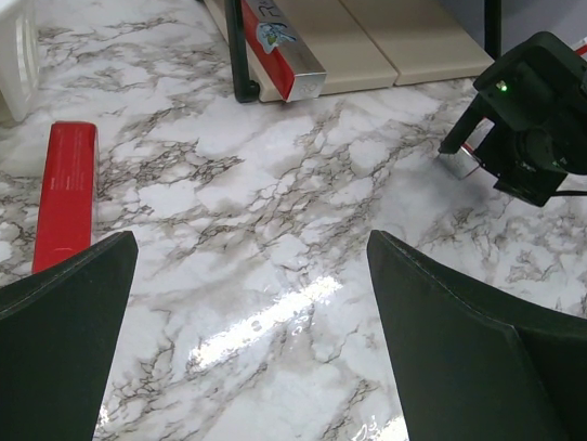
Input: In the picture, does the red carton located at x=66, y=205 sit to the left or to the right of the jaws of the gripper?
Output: left
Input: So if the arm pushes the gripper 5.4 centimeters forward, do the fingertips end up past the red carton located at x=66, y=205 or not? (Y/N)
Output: N
